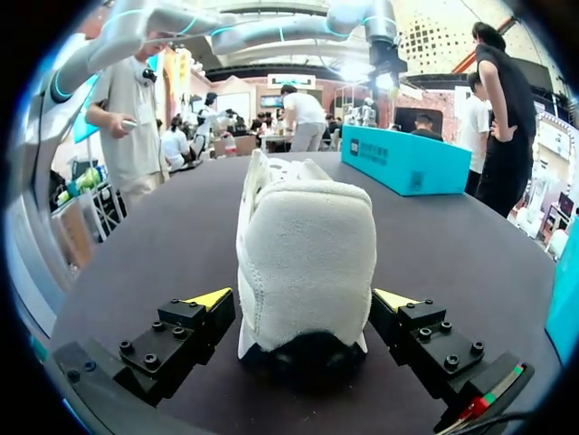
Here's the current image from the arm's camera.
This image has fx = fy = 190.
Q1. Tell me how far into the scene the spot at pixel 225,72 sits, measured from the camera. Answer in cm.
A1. 450.8 cm

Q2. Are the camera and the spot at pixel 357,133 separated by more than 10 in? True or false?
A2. true

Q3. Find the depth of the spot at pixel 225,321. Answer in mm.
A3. 97 mm

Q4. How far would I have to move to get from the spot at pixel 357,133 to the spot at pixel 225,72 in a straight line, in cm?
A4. 679.7 cm

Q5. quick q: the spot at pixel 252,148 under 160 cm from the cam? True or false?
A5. false

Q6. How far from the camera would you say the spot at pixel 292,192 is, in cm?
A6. 6.0 cm

